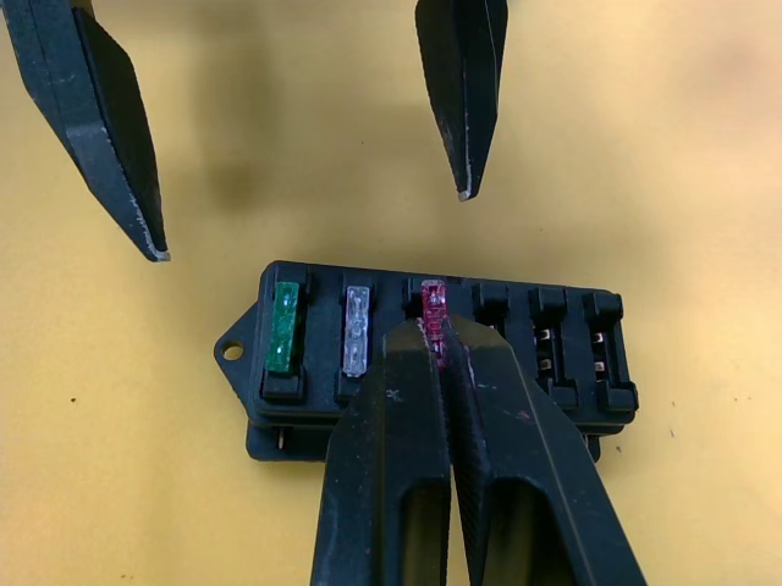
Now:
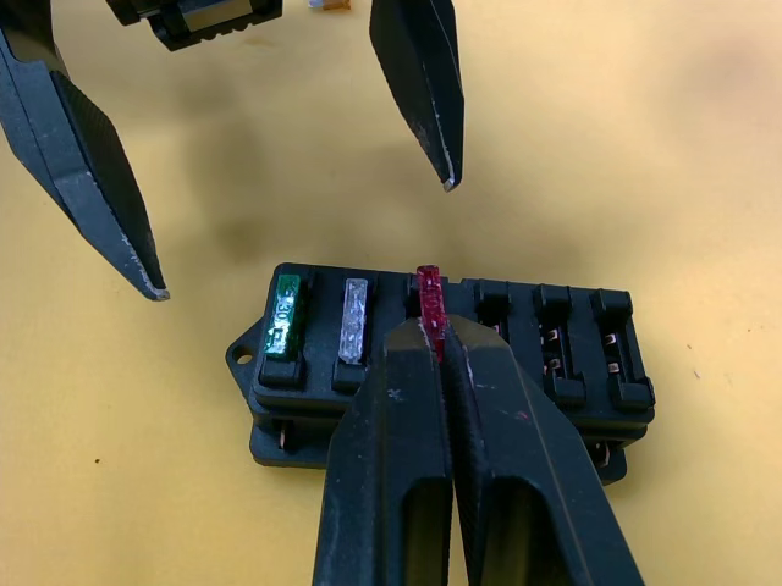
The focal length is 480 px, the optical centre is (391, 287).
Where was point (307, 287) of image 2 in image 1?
moved
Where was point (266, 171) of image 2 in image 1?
[277, 112]
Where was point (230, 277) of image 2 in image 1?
[220, 226]
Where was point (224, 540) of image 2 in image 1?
[175, 490]
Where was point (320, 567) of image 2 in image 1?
on the gripper
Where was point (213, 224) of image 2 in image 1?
[211, 162]
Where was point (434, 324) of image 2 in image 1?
on the gripper
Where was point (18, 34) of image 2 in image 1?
out of view
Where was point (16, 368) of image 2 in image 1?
out of view
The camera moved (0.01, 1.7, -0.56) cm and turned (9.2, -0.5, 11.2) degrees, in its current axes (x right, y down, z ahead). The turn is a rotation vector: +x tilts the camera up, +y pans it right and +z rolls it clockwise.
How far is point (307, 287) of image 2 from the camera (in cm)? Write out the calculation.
Match in image 1: it moved, so can't triangulate
Estimated depth ≈ 12.1 cm
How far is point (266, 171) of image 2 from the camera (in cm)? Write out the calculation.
Match in image 1: (277, 112)
Lens distortion: small
With the camera's turn undone = (277, 112) rotated by (-9.2, 0.5, -11.2) degrees = (263, 219)
Shift in y = 219 - 171 = 48 px
Pixels from centre = 219 - 287 = -68 px
Depth = (focal length · move down - pixels from centre · move ahead) / shift = (480 · 1.7 - (-68) · (-0.56)) / 48 = (816 - 38.08) / 48 = 777.92 / 48 = 16.2 cm
